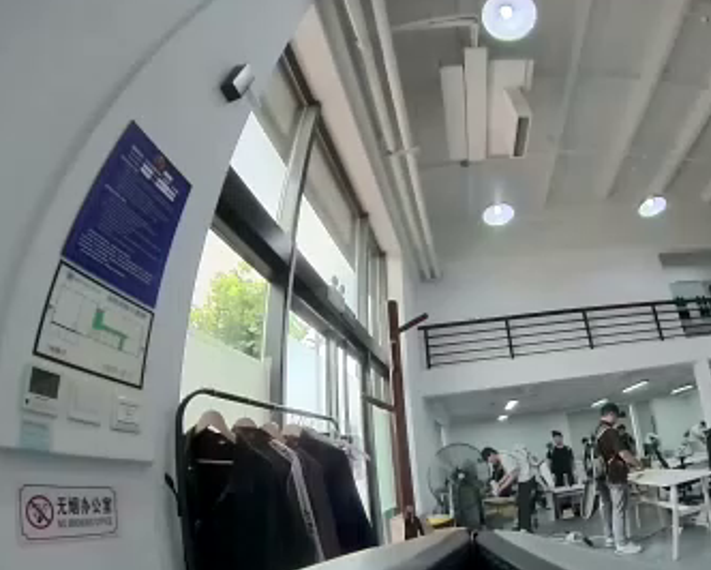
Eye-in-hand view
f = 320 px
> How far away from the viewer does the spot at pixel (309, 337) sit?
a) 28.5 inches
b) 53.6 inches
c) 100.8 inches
c)
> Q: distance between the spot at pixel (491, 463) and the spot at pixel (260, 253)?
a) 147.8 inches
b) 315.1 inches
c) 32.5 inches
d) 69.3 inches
a)
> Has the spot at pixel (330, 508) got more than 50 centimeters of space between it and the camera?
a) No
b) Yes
b)
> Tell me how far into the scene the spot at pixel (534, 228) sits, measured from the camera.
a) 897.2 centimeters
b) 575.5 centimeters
b)
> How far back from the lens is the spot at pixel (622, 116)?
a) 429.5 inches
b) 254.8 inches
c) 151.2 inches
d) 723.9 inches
c)
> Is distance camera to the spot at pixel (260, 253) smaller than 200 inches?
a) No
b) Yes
b)
